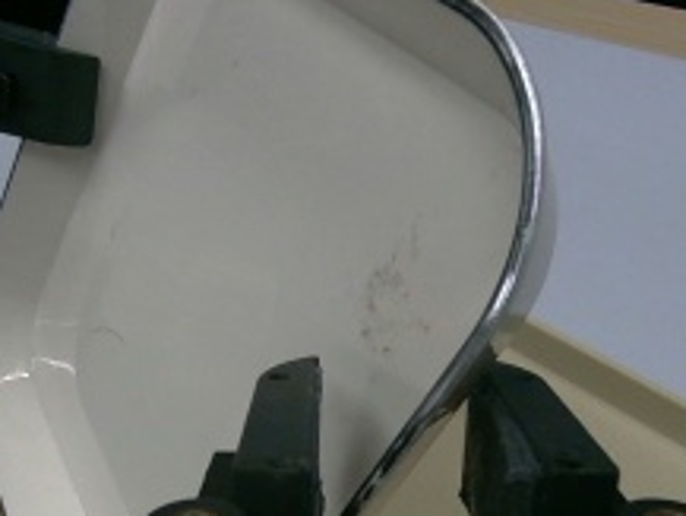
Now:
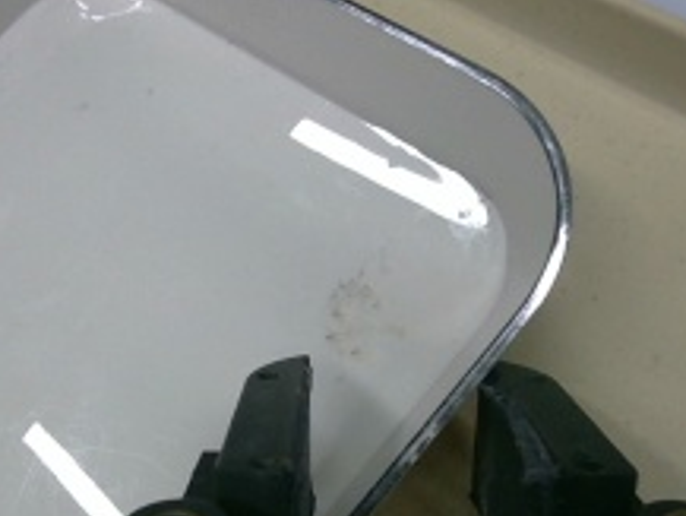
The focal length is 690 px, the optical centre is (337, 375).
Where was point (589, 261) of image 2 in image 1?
out of view
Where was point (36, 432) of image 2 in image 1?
out of view
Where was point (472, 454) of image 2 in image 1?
on the gripper
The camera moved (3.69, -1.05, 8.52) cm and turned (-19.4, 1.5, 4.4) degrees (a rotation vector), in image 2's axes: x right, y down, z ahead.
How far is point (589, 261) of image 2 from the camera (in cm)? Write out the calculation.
Same point in image 1: out of view, so can't triangulate
Depth by eye ≈ 12.0 cm
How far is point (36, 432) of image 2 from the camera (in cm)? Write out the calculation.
Same point in image 1: out of view, so can't triangulate
Depth by eye ≈ 12.8 cm
